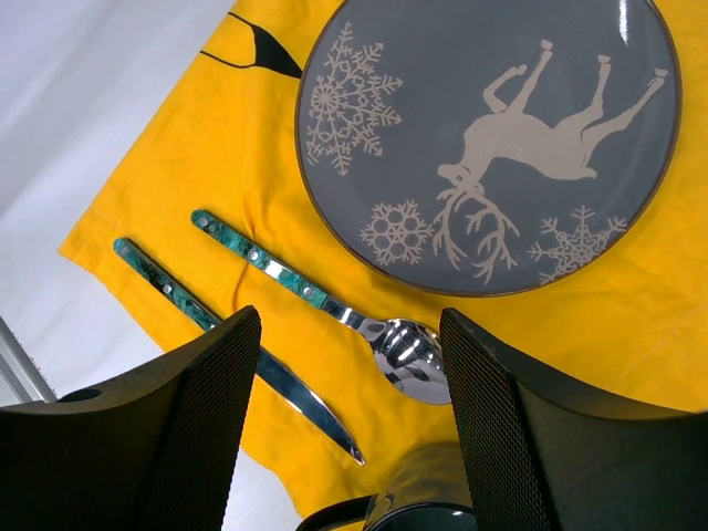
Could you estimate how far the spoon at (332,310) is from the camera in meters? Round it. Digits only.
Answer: 0.27
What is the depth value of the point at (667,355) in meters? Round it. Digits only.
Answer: 0.23
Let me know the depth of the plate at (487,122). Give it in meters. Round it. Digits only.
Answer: 0.26
